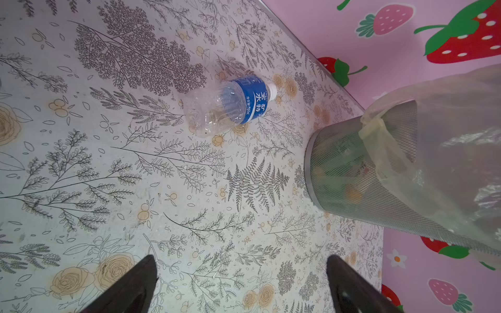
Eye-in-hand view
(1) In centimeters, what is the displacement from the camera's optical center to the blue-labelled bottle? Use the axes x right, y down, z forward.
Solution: (-1.1, -7.7, 24.7)
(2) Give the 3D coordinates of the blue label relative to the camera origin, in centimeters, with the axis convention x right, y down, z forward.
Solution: (1.4, -11.0, 26.1)
